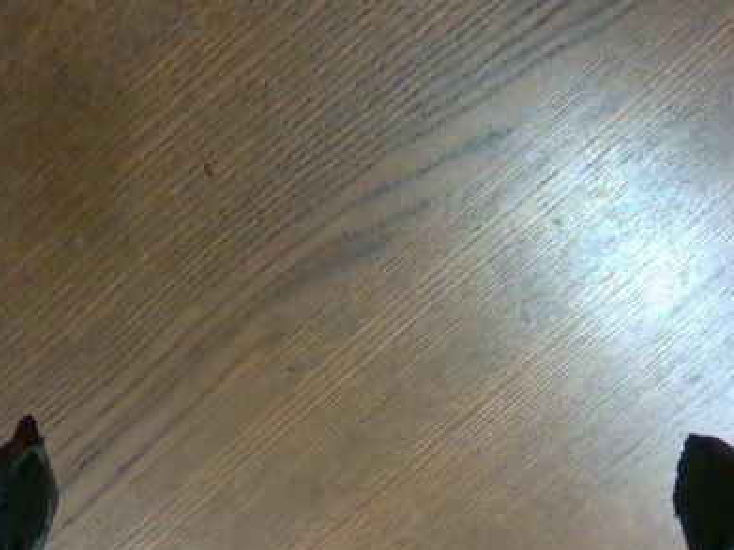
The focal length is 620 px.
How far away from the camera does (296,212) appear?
18.1 cm

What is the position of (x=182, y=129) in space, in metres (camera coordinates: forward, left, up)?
(0.164, 0.050, 0.040)

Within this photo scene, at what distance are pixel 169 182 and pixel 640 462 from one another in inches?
8.46

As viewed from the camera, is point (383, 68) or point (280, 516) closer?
point (383, 68)

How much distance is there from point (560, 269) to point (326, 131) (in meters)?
0.10

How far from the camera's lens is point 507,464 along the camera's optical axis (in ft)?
0.78

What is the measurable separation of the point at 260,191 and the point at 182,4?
0.05m

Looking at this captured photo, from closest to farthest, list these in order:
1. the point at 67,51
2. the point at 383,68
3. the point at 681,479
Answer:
the point at 681,479
the point at 67,51
the point at 383,68

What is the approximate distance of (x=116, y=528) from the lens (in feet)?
0.66

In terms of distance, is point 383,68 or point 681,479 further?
point 383,68

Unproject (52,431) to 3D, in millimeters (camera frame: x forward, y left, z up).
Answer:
(185, 96, -48)

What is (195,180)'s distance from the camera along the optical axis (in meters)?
0.17

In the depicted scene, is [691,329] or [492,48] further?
[691,329]

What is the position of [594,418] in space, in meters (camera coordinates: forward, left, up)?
(0.242, -0.088, -0.055)

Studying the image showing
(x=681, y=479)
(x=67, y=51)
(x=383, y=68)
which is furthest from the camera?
(x=383, y=68)

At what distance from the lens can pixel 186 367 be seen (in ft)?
0.62

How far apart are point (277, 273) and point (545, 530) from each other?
16.1 cm

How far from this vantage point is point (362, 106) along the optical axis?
0.17m

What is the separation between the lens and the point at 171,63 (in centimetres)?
15.7

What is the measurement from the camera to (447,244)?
7.78 inches

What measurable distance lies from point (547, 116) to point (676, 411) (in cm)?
13.9

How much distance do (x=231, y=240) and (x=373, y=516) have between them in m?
0.12

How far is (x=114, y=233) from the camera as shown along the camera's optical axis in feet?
0.55
